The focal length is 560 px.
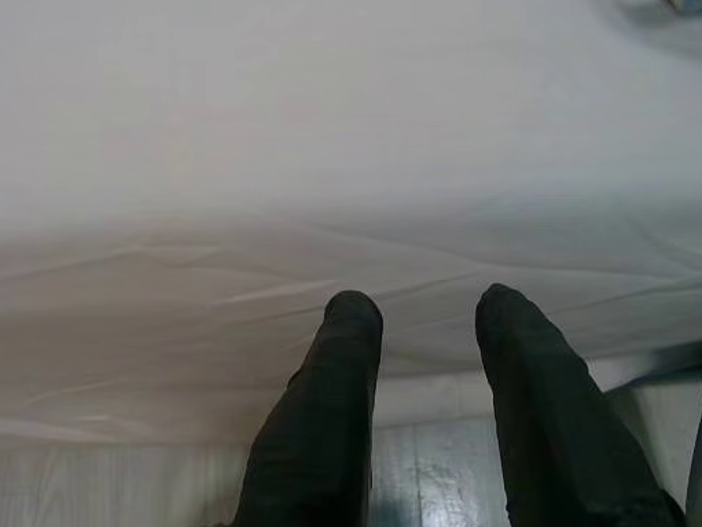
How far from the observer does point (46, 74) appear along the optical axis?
0.601ft

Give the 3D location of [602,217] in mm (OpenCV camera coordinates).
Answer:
(80, -15, 176)

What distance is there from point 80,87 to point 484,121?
12.9 cm

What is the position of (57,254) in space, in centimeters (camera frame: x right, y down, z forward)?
(-9.4, -0.3, 18.2)

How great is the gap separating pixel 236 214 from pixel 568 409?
12.9 centimetres

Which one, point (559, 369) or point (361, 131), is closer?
point (559, 369)

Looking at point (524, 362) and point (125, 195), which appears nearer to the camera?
point (524, 362)

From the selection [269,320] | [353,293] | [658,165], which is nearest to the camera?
[353,293]

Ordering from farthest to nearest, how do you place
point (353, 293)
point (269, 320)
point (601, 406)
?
point (269, 320)
point (353, 293)
point (601, 406)

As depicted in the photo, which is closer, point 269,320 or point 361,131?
point 361,131

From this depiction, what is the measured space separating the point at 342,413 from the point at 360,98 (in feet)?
0.43

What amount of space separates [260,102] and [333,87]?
0.077 ft

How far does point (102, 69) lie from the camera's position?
0.18 metres

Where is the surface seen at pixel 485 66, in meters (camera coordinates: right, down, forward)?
(0.044, -0.064, 0.180)

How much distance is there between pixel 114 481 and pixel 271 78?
51.3 cm

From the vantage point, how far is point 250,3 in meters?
0.19

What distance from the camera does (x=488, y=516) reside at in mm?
552

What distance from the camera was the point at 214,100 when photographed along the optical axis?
179 millimetres

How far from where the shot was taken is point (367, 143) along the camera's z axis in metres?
0.17

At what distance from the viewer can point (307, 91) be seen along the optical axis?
179 millimetres

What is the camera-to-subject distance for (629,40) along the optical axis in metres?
0.18

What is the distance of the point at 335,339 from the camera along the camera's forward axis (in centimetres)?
8.5

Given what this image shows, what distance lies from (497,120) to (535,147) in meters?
0.01
